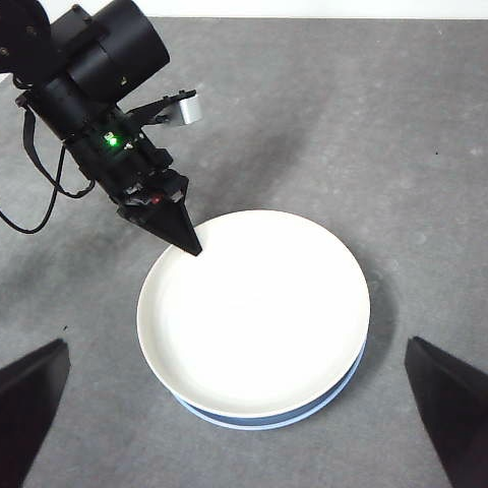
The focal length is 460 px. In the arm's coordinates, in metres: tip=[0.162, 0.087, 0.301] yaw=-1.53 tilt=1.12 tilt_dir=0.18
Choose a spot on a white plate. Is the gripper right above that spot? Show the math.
White plate: at (254, 316)
Spot straight below the gripper: below the picture
Offset right in the picture ≈ -0.052 m
Offset up in the picture ≈ 0.173 m
Picture right, in the arm's axes = (cos(yaw), sin(yaw)) = (cos(-1.53), sin(-1.53)) = (0.041, -0.999)
Picture up, in the arm's axes = (-sin(yaw), cos(yaw)) = (0.999, 0.041)
Move = offset right × picture right + offset up × picture up = -0.052 × (0.041, -0.999) + 0.173 × (0.999, 0.041) = (0.171, 0.059) m
Target = tip + move = (0.162, 0.087) + (0.171, 0.059) = (0.333, 0.146) m
Distance to move = √(0.171² + 0.059²) = 0.181 m
Lined up (within 0.02 m)? 0.181 ≥ 0.02, so no
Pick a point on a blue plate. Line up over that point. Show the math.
Blue plate: at (249, 417)
Spot straight below the gripper: below the picture
Offset right in the picture ≈ -0.056 m
Offset up in the picture ≈ 0.076 m
Picture right, in the arm's axes = (cos(yaw), sin(yaw)) = (cos(-1.53), sin(-1.53)) = (0.041, -0.999)
Picture up, in the arm's axes = (-sin(yaw), cos(yaw)) = (0.999, 0.041)
Move = offset right × picture right + offset up × picture up = -0.056 × (0.041, -0.999) + 0.076 × (0.999, 0.041) = (0.074, 0.059) m
Target = tip + move = (0.162, 0.087) + (0.074, 0.059) = (0.236, 0.146) m
Distance to move = √(0.074² + 0.059²) = 0.095 m
Lined up already (within 0.02 m)? 0.095 ≥ 0.02, so no
